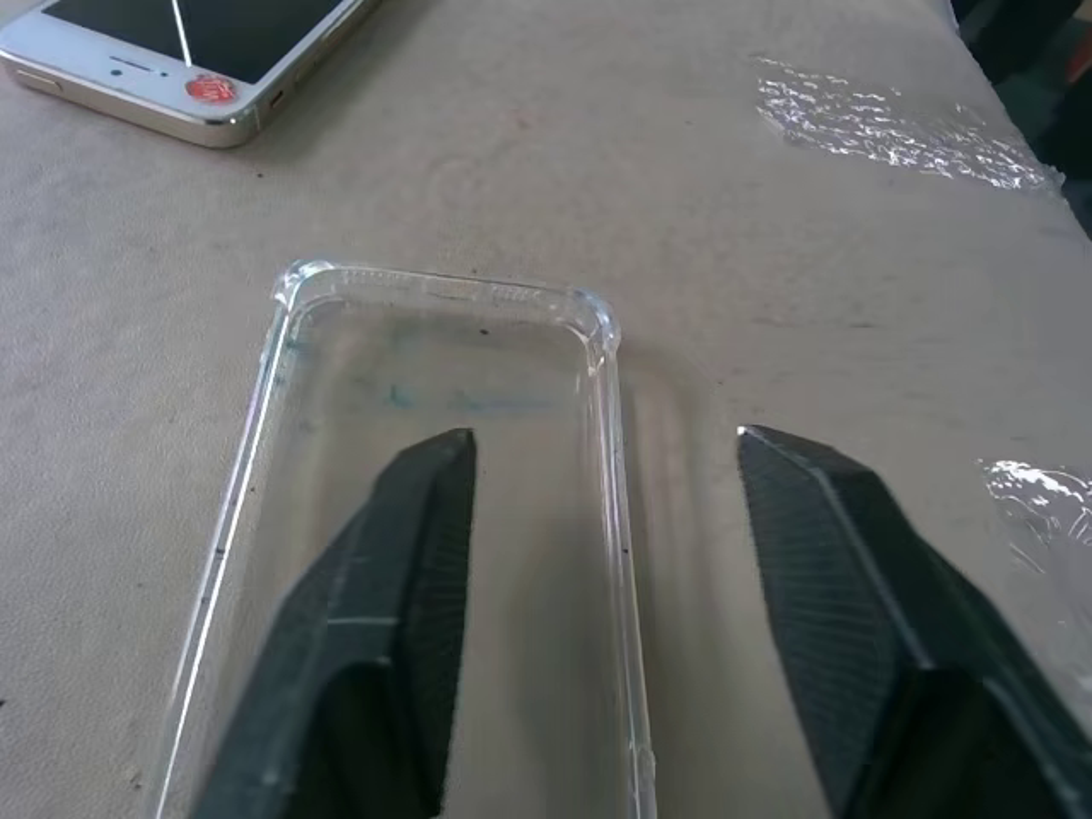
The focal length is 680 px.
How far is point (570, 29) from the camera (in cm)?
20.8
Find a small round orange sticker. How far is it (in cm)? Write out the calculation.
Position in the image: (210, 89)
Edge pixels: (186, 88), (234, 88)
Size in the image = 234 − 186 = 48 px
Actual size ≈ 1.0 cm
Depth = focal length × actual size ÷ size in the image = 680 × 1.0 ÷ 48 = 14.2 cm
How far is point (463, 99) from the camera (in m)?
0.177
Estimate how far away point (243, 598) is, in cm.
9.6
